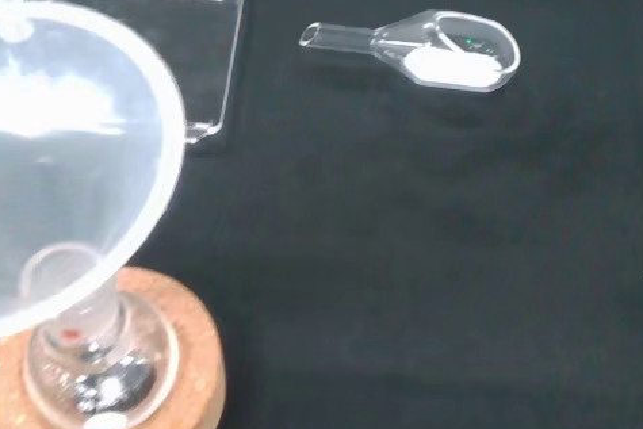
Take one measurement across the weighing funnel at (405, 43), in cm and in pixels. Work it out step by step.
Actual size ≈ 11.0 cm
Edge pixels: (303, 31), (518, 58)
Apparent size = √((518 − 303)² + (58 − 31)²) = 217 px
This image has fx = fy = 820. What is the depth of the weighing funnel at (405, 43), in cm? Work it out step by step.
Distance from the camera = focal length × actual size ÷ apparent size = 820 × 11.0 ÷ 217 = 41.6 cm
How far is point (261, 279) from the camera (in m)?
0.353
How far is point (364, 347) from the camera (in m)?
0.342
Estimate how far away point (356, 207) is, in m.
0.373
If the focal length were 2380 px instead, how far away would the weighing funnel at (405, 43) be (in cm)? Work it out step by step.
Distance from the camera = focal length × actual size ÷ apparent size = 2380 × 11.0 ÷ 217 = 120.6 cm
